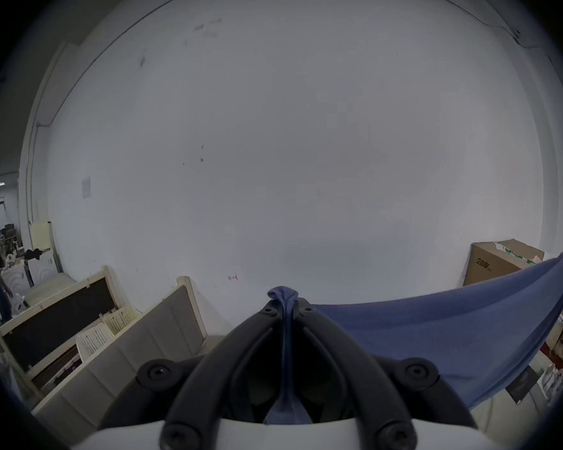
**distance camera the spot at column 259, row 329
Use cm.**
About 8 centimeters

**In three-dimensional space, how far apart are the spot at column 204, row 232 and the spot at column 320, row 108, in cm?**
About 75 centimeters

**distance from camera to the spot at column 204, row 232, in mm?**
About 807 millimeters

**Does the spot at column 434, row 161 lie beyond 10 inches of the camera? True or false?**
True

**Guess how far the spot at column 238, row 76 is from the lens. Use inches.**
About 25 inches

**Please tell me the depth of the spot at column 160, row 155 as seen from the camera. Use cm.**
About 77 centimeters

